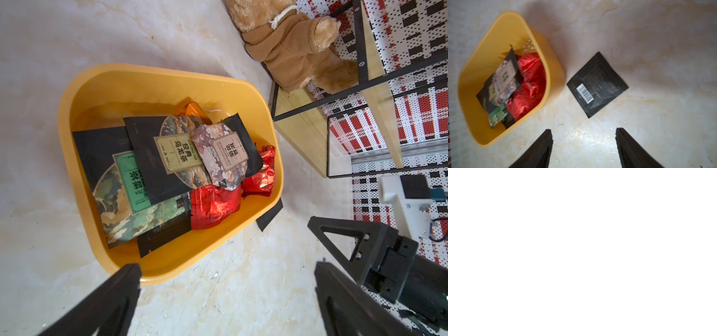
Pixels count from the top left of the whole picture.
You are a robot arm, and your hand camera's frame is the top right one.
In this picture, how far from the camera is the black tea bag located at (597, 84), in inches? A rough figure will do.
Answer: 7 in
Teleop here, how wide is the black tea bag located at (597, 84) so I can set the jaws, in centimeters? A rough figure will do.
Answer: 9 cm
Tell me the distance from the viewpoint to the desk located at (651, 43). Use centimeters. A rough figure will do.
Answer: 15 cm
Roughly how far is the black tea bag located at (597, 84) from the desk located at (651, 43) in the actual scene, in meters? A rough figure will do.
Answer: 0.10 m
